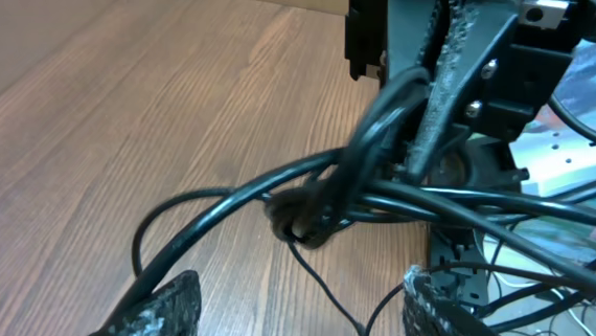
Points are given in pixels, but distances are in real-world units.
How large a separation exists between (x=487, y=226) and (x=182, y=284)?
0.08 metres

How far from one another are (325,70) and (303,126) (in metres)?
0.17

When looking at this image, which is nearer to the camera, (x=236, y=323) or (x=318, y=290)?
(x=236, y=323)

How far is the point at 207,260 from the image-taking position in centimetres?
43.5

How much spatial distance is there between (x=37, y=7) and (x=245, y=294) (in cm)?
65.1

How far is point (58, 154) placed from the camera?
20.70 inches

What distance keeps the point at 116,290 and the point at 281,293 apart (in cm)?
19.6

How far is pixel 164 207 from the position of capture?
0.48m

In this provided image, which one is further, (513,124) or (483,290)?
(483,290)

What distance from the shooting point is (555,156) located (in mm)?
315

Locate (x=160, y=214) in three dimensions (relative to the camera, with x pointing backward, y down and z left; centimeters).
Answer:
(-47.2, 6.3, 18.9)

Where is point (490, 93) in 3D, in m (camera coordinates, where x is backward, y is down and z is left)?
(-0.155, -0.035, -0.090)

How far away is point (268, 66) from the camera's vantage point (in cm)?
68.8

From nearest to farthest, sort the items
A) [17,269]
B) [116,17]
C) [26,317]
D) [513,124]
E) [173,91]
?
[513,124]
[26,317]
[17,269]
[173,91]
[116,17]

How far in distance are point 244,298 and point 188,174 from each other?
20.8 cm

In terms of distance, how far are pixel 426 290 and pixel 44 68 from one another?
0.79 meters

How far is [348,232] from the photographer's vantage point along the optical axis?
46.8 centimetres

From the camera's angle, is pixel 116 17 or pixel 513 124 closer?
pixel 513 124

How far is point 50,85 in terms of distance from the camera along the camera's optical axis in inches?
24.45

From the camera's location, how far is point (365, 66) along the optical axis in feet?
0.62

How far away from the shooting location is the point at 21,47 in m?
0.62

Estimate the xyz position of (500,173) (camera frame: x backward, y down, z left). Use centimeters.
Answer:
(-33.1, 0.5, -20.1)

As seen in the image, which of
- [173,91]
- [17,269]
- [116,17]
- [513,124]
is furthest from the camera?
[116,17]
